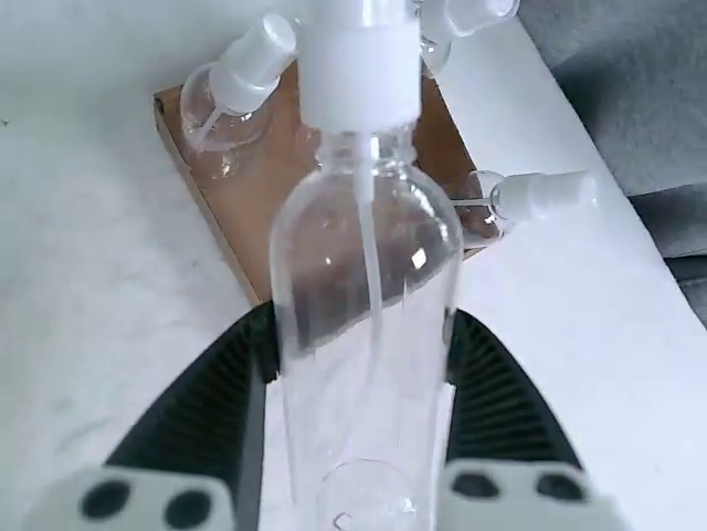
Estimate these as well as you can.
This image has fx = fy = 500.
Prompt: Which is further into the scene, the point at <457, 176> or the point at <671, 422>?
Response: I think the point at <671, 422>.

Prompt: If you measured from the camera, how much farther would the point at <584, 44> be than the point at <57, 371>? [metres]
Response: 0.108 meters more distance.

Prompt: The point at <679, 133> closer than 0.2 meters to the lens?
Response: No

